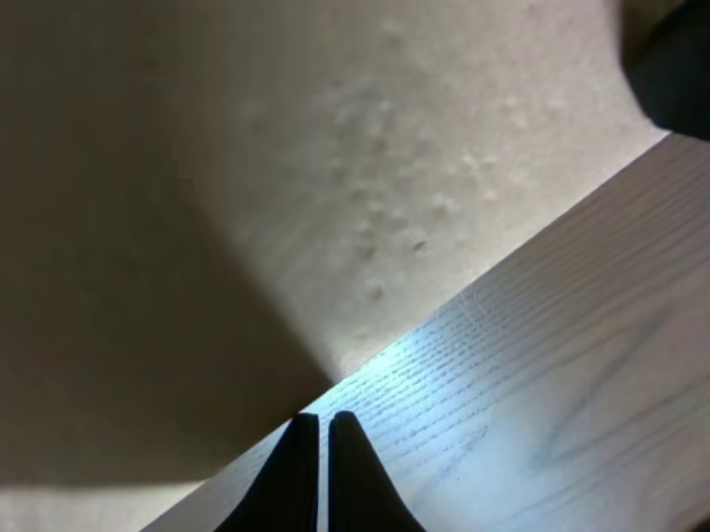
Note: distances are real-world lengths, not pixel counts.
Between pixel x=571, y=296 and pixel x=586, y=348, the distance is 3.4 cm.
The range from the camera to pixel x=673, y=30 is 7.5 cm.
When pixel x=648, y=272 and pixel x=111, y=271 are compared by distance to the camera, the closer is pixel x=111, y=271.
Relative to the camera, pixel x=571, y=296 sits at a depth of 23.8 cm.
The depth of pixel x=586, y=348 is 25.3 cm.
